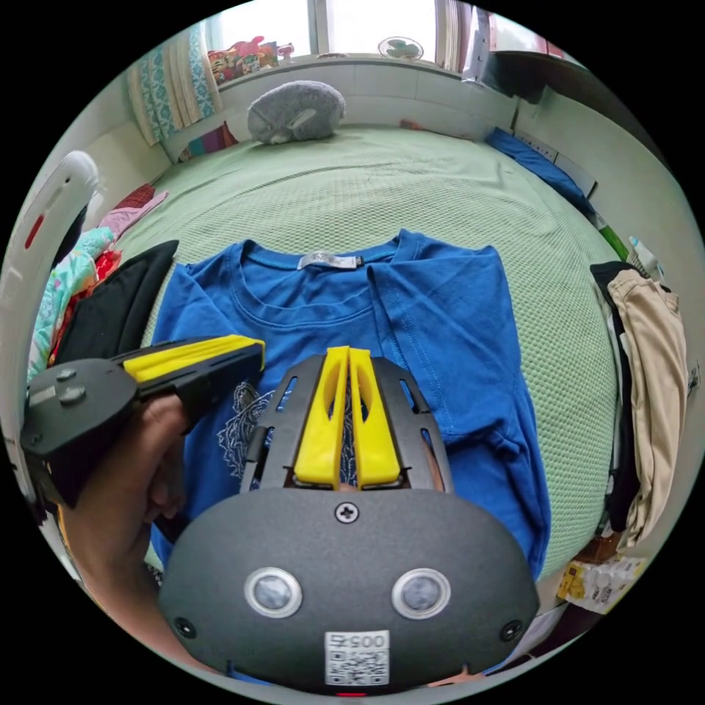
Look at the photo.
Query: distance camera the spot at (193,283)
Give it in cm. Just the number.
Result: 18.7
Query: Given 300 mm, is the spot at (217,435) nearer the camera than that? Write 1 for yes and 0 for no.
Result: 1
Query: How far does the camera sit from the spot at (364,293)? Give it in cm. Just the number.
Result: 18.3
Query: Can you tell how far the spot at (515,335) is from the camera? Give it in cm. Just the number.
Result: 14.9
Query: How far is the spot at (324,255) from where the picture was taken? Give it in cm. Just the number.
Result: 19.5
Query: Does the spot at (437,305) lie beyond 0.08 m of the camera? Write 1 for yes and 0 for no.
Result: 1
